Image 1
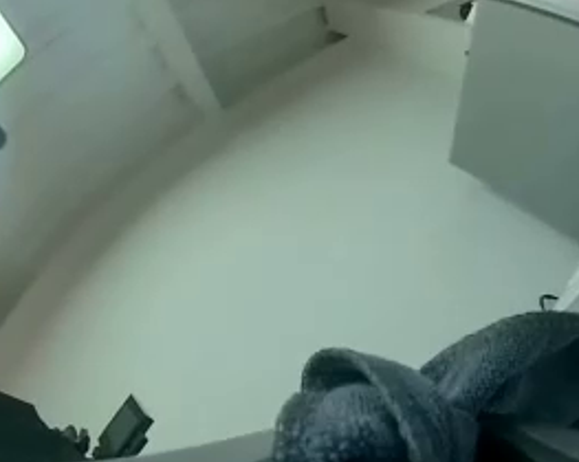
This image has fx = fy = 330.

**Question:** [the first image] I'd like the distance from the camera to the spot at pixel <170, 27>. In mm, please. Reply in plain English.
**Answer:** It's about 1461 millimeters away.

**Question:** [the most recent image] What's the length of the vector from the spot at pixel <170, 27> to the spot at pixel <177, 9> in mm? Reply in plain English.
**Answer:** Approximately 203 millimeters.

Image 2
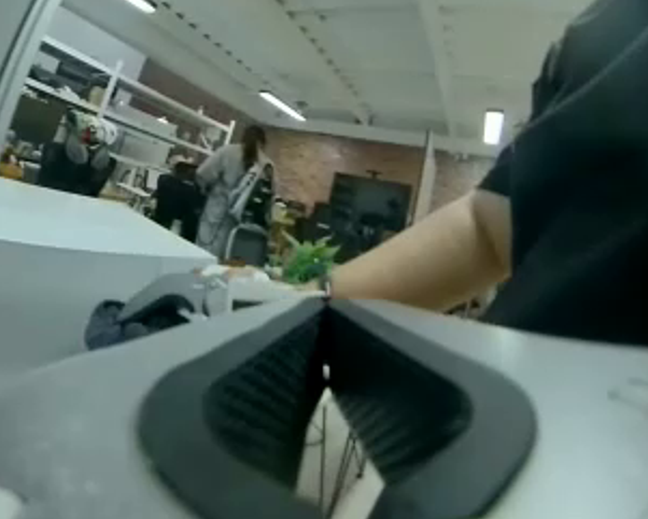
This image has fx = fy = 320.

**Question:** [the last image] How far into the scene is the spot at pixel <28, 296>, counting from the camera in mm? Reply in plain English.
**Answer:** It's roughly 263 millimeters from the lens.

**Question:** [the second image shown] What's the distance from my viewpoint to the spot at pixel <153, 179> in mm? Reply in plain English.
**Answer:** Close to 3184 millimeters.

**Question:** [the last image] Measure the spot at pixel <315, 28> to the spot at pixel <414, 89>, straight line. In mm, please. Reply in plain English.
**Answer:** Best guess: 1532 millimeters.

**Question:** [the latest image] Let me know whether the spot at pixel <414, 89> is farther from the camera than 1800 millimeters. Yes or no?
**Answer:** yes

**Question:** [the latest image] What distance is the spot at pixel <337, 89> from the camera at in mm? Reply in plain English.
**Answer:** 3643 millimeters, roughly.

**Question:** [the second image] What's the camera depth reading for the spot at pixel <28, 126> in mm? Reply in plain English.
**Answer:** 1818 millimeters.

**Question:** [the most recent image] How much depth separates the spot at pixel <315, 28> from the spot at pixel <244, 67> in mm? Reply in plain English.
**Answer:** Just about 1042 millimeters.

